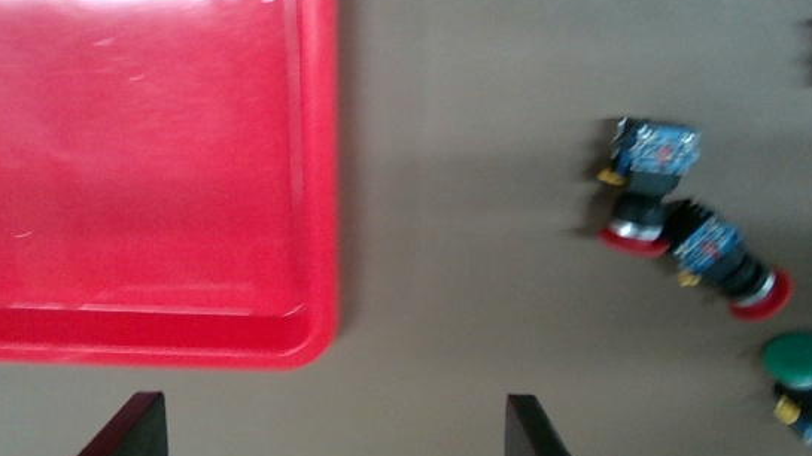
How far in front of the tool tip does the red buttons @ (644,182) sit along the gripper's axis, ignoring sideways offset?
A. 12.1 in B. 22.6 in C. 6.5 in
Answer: C. 6.5 in
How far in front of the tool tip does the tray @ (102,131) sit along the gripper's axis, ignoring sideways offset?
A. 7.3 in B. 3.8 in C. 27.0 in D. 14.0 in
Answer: A. 7.3 in
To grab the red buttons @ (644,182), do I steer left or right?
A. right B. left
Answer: A. right
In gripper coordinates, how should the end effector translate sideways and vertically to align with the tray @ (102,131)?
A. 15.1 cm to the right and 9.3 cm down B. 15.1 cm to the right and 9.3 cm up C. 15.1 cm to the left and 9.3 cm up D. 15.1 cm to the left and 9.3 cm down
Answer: C. 15.1 cm to the left and 9.3 cm up
